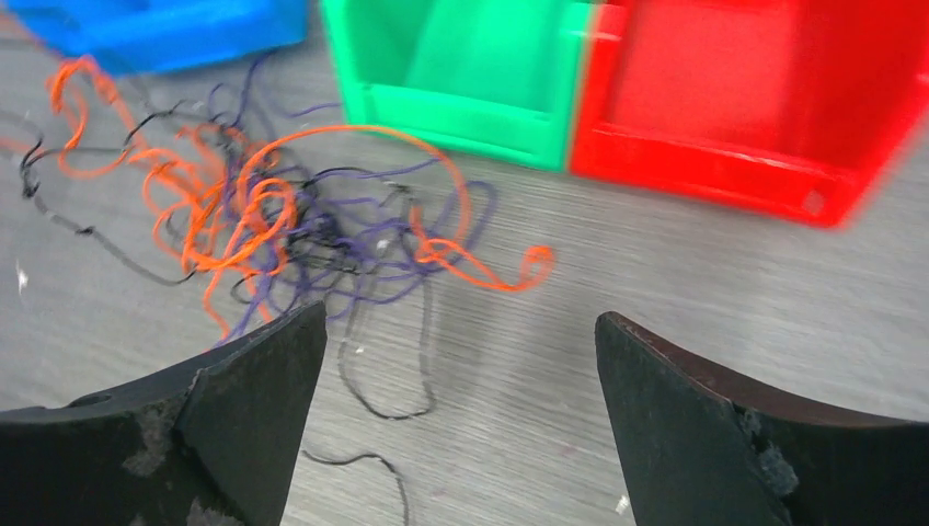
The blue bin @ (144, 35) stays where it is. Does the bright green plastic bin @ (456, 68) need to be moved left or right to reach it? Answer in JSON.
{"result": "left"}

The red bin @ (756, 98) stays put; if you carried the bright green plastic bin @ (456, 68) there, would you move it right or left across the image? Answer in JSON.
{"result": "right"}

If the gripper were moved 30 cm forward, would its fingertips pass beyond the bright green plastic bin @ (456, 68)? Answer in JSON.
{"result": true}

